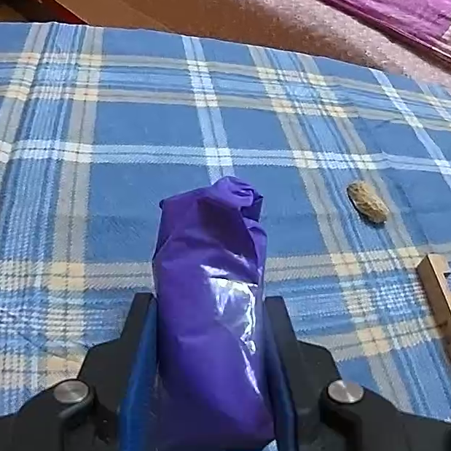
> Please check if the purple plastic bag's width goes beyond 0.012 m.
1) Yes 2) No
1) Yes
